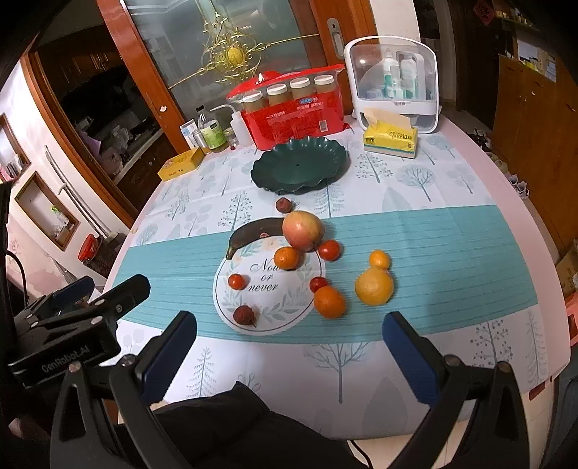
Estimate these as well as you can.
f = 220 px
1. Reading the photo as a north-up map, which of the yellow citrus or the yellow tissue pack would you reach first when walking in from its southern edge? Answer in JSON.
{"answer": "the yellow citrus"}
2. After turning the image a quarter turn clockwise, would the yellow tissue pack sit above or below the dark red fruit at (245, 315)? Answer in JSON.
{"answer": "below"}
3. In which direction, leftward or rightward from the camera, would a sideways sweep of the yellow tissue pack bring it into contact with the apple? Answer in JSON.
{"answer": "leftward"}
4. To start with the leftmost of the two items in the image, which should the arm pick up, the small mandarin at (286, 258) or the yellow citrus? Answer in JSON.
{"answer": "the small mandarin"}
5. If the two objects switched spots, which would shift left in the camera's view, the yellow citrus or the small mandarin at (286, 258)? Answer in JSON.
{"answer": "the yellow citrus"}
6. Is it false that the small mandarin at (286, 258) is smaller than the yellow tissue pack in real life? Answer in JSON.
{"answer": "no"}
